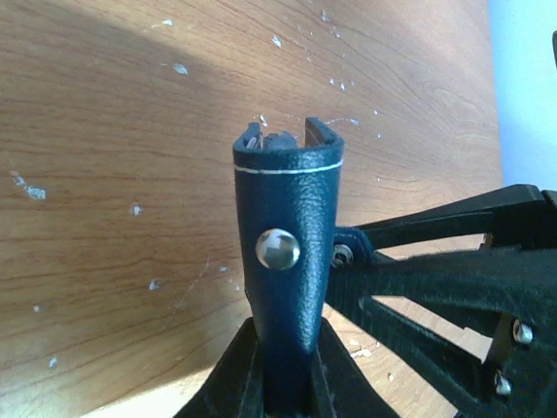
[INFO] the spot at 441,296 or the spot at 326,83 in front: spot at 441,296
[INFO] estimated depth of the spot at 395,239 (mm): 159
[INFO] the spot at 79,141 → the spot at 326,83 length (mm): 155
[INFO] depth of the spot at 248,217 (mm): 61
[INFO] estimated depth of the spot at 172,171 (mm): 146
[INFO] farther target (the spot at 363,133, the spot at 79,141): spot at 363,133
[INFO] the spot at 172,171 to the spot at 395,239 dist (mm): 94
